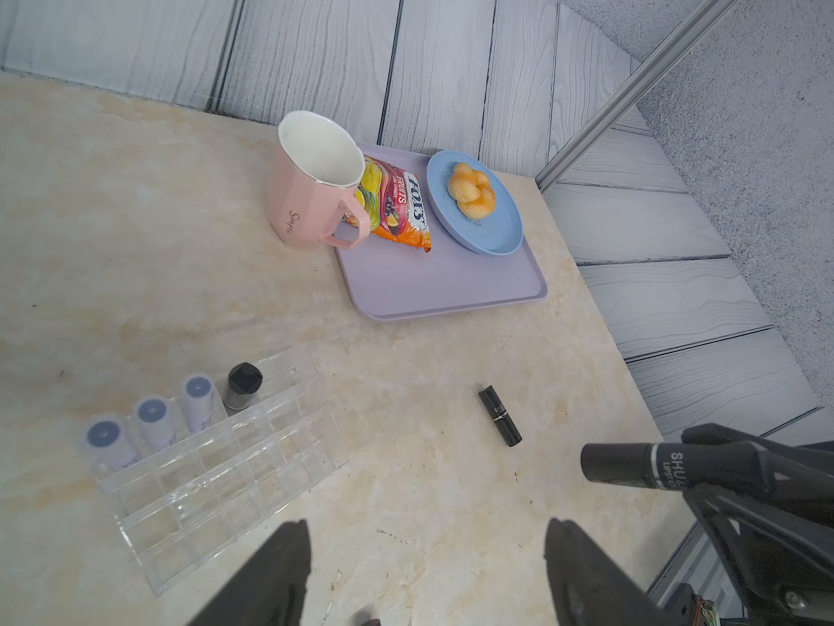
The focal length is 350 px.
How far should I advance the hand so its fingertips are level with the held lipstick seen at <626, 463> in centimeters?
5.5 centimeters
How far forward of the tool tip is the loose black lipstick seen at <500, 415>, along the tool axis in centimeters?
28.9 centimeters
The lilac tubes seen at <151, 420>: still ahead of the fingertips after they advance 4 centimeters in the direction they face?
yes
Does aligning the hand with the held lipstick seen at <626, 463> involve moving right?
yes
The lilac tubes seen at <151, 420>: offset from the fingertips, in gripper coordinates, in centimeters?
left by 14.5 centimeters, then down by 3.9 centimeters, then forward by 8.8 centimeters
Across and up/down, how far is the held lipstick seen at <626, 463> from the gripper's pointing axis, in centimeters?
right by 9.5 centimeters, then down by 3.4 centimeters
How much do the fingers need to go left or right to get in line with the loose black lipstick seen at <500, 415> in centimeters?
right by 10.4 centimeters
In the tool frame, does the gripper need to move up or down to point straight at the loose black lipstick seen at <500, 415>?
down
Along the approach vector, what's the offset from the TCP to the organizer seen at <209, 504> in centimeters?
12.2 centimeters
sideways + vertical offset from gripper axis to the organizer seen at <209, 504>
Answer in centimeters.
left by 16.1 centimeters, then down by 14.4 centimeters
